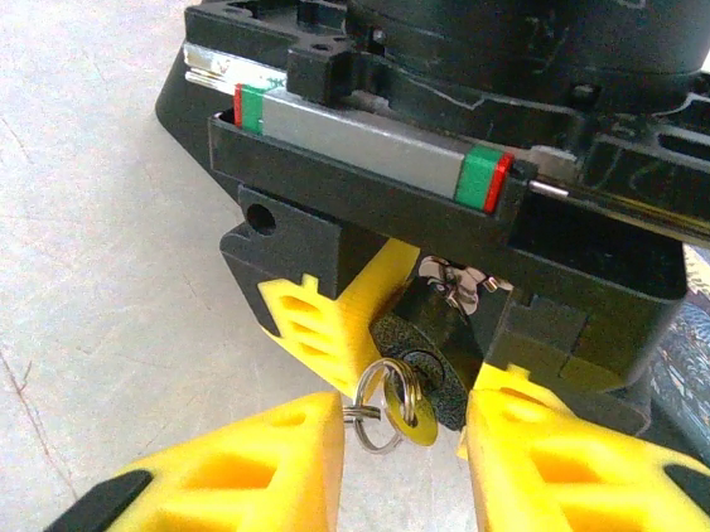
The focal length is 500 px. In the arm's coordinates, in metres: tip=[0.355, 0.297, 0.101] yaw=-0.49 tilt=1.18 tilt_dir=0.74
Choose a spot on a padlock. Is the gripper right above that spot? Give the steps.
Padlock: at (426, 333)
Spot straight below the gripper: (405, 418)
Error right in the image: about 0.004 m
Error up in the image: about 0.017 m
Image right, in the arm's axes = (cos(yaw), sin(yaw)) = (cos(-0.49), sin(-0.49)) = (0.882, -0.471)
Image up, in the arm's axes = (-sin(yaw), cos(yaw)) = (0.471, 0.882)
Move = error right * image right + error up * image up = 0.004 * (0.882, -0.471) + 0.017 * (0.471, 0.882) = (0.012, 0.013) m
Goal = tip + move = (0.355, 0.297) + (0.012, 0.013) = (0.367, 0.310) m
Length of the move = sqrt(0.012^2 + 0.013^2) = 0.018 m
Lined up (within 0.02 m)? 0.018 < 0.02, so yes
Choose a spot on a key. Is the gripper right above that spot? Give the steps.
Key: at (416, 411)
Spot straight below the gripper: (405, 418)
Error right in the image: about 0.011 m
Error up in the image: about 0.005 m
Image right, in the arm's axes = (cos(yaw), sin(yaw)) = (cos(-0.49), sin(-0.49)) = (0.882, -0.471)
Image up, in the arm's axes = (-sin(yaw), cos(yaw)) = (0.471, 0.882)
Move = error right * image right + error up * image up = 0.011 * (0.882, -0.471) + 0.005 * (0.471, 0.882) = (0.012, -0.001) m
Goal = tip + move = (0.355, 0.297) + (0.012, -0.001) = (0.367, 0.296) m
Length of the move = sqrt(0.012^2 + (-0.001)^2) = 0.012 m
Lined up (within 0.02 m)? 0.012 < 0.02, so yes
